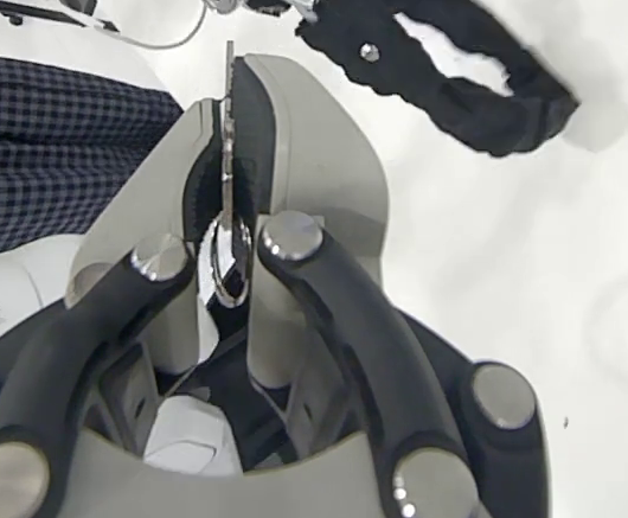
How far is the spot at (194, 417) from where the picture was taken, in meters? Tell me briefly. The spot at (194, 417) has a depth from the camera of 0.60 meters.
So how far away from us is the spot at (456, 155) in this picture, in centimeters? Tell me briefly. The spot at (456, 155) sits 46 centimeters from the camera.
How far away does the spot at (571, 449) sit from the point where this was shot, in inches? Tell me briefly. From where the picture was taken, the spot at (571, 449) is about 18 inches away.
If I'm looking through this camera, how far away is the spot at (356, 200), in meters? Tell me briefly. The z-distance from the camera to the spot at (356, 200) is 0.10 meters.
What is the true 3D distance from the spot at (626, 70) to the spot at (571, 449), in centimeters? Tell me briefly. The Euclidean distance from the spot at (626, 70) to the spot at (571, 449) measures 26 centimeters.
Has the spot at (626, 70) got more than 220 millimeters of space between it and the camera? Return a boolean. True
